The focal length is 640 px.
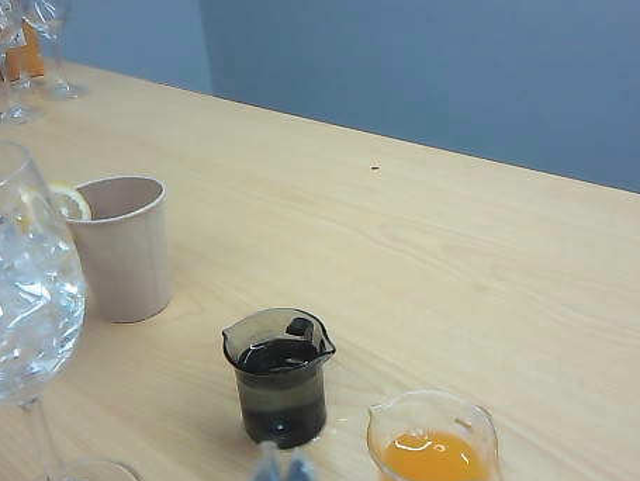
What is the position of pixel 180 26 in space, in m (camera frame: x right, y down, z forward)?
(-0.537, -0.830, 2.480)

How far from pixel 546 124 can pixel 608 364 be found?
4.669 feet

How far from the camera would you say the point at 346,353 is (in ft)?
1.457

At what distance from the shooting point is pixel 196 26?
2.539 m

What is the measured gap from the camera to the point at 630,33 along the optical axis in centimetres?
147.1

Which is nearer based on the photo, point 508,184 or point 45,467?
point 45,467

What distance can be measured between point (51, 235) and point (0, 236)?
1.9 cm

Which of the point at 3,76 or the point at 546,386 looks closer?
the point at 546,386

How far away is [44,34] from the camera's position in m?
0.972

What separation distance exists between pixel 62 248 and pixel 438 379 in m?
0.249

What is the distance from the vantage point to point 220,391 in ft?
1.378

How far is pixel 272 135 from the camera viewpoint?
0.814 m

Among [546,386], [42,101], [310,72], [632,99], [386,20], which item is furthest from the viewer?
[310,72]

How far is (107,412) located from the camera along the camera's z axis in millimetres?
412

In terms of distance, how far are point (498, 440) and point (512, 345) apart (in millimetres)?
88

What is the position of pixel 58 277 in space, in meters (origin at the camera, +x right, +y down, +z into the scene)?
(-0.107, 0.015, 0.269)

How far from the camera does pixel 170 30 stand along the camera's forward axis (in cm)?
245.1

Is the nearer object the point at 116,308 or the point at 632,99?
the point at 116,308

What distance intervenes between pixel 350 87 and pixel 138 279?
69.84 inches

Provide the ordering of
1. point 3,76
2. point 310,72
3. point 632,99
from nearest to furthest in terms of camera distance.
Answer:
point 3,76, point 632,99, point 310,72

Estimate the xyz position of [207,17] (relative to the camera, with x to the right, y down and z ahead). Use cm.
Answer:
(-44.1, -87.5, 251.0)

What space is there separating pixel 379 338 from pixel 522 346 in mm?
99

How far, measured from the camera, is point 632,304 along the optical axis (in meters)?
0.470
